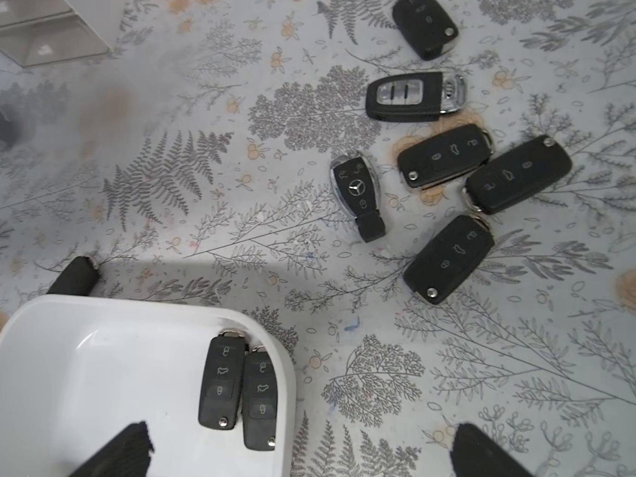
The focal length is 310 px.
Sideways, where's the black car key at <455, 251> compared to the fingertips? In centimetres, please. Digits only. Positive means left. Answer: -10.9
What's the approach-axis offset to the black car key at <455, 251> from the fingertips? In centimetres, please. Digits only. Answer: 14.0
